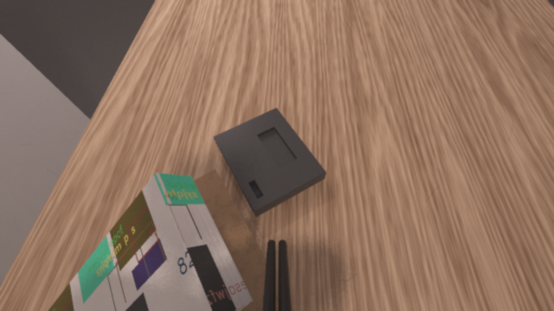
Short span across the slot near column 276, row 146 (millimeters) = 17
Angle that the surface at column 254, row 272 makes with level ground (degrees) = 0
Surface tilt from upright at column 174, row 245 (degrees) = 54
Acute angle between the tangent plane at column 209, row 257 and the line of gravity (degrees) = 36
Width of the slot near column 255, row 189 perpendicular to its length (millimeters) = 5
